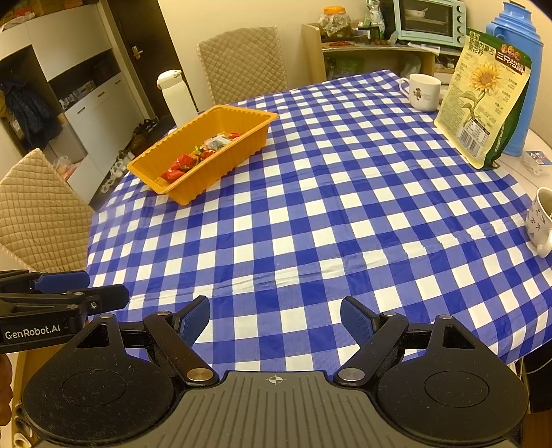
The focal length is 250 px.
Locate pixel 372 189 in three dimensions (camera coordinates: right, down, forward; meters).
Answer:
(0.151, -0.077, 0.377)

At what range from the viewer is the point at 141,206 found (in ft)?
1.51

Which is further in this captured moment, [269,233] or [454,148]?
[454,148]

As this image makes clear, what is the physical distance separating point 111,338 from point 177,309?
0.26 m

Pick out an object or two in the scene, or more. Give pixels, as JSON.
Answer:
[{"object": "blue plastic thermos", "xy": [529, 92]}, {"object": "tall green-and-cream sunflower-seed bag", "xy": [483, 103]}]

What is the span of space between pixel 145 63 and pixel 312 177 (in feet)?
10.73

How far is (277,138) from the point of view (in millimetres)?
526

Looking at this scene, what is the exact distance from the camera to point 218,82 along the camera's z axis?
1.18 meters

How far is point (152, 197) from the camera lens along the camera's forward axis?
47.4cm

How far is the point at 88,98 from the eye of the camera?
1730 mm

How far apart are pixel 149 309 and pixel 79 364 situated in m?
0.30

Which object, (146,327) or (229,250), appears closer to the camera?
(146,327)

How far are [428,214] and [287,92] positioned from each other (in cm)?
58.2

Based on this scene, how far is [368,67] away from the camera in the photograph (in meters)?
1.24

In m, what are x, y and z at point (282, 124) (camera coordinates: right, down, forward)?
(0.018, -0.263, 0.558)

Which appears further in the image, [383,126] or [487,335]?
[383,126]

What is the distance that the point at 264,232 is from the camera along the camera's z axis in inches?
14.44

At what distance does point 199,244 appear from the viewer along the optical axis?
377 mm
